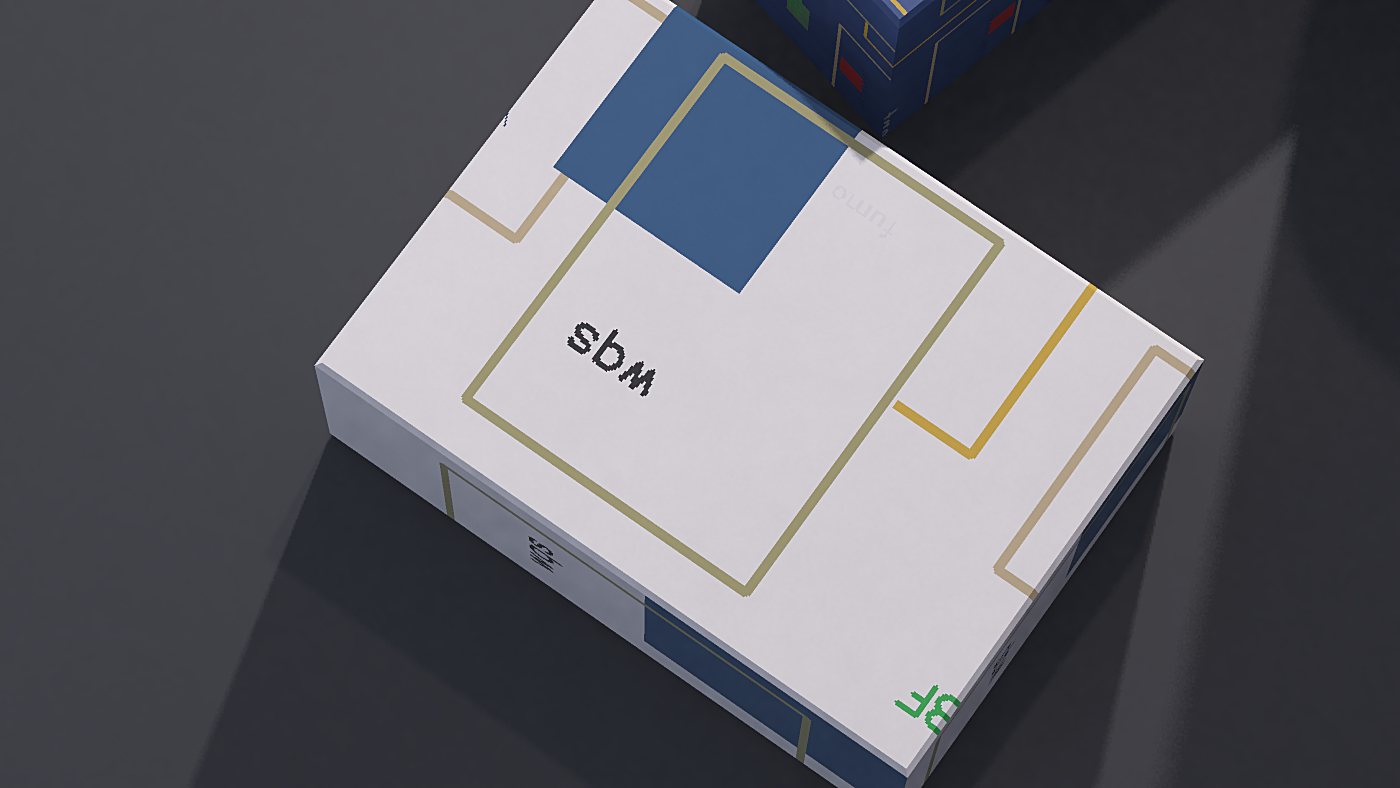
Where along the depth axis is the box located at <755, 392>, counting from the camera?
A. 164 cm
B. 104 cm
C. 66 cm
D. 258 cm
C
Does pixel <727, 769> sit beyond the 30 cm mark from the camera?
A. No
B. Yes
B
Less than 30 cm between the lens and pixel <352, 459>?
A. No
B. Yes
A
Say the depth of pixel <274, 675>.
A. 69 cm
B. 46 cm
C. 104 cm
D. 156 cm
A
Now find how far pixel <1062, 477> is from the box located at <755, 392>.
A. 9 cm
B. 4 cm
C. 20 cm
B
